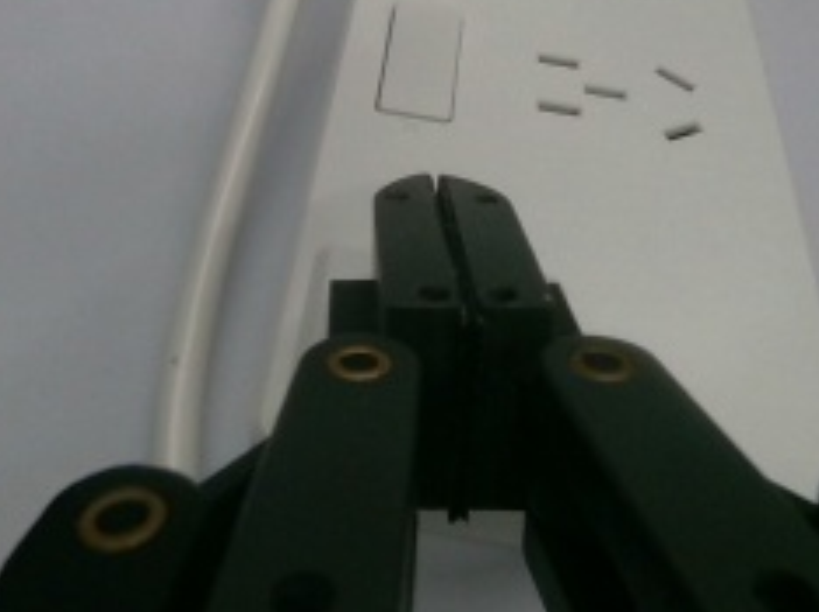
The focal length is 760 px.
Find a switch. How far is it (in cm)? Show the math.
Position in the image: (414, 89)
Endpoints: (385, 53), (457, 65)
Apparent size = sqrt((457 - 385)^2 + (65 - 53)^2) = 73 px
Real size: about 1.4 cm
Depth = focal length * real size / apparent size = 760 * 1.4 / 73 = 14.6 cm
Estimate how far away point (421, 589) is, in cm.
9.4
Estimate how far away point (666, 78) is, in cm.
14.8
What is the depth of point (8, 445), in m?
0.121
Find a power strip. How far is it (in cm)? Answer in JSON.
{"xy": [551, 75], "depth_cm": 14.6}
